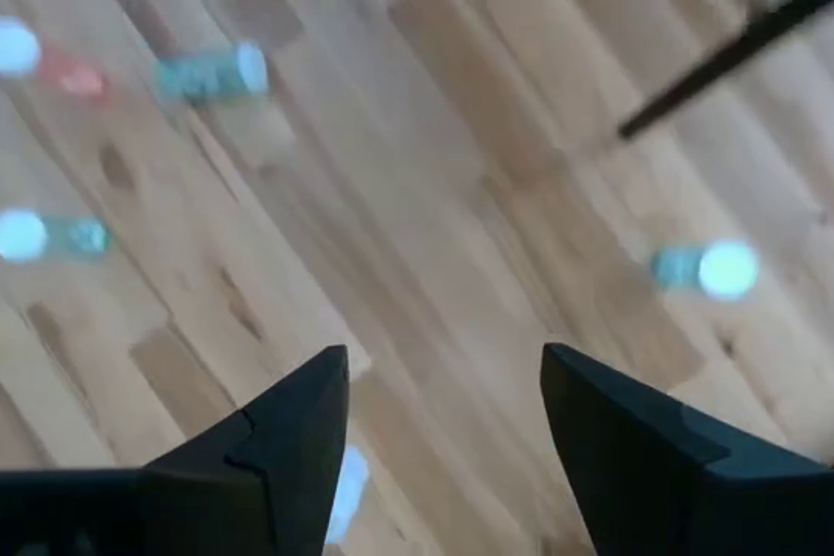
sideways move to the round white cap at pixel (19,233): 22.0cm left
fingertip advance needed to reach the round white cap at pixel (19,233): 16.2cm
